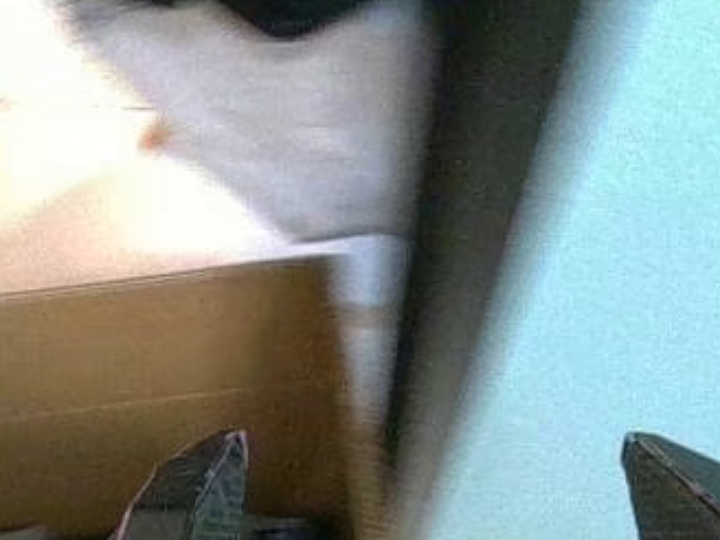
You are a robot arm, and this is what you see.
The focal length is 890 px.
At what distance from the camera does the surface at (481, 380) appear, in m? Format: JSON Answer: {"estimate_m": 0.396}
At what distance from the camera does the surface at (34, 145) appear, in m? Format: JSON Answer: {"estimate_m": 1.029}
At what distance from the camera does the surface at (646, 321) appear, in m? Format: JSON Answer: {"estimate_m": 0.338}
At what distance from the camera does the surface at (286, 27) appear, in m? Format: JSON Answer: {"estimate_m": 0.574}
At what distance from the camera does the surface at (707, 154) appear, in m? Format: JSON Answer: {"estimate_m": 0.253}
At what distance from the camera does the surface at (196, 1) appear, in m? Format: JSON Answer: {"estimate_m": 0.563}
